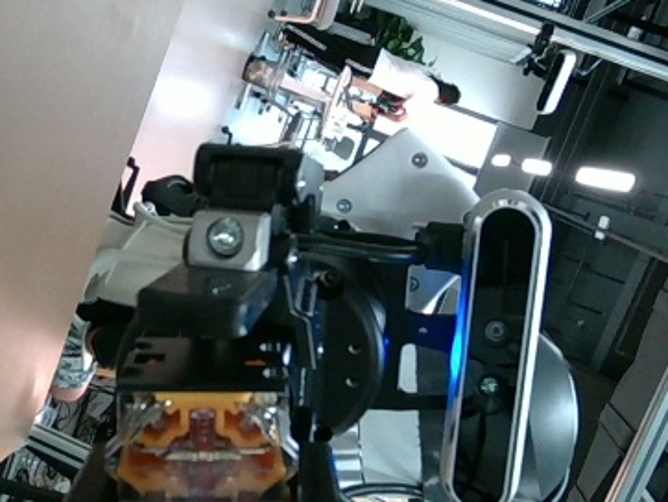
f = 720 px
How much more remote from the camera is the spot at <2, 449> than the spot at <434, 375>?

Looks like 104.1 centimeters.

